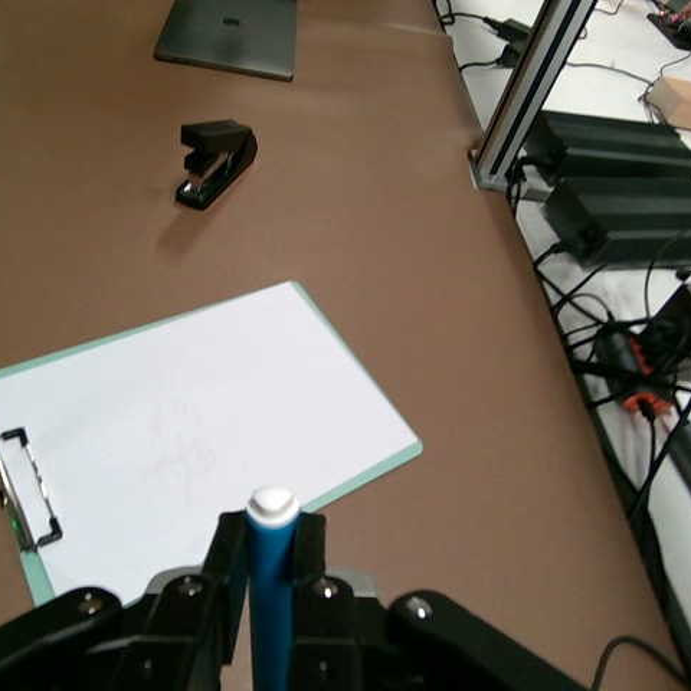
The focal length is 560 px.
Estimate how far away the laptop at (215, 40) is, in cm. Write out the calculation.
True size: about 22.6 cm
Edges: (159, 40), (294, 40)
Size in pixels = 294 - 159 = 135 px
Depth = focal length * true size / size in pixels = 560 * 22.6 / 135 = 93.7 cm
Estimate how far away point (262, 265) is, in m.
0.587
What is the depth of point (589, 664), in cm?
38.9
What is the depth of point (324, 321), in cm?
55.0
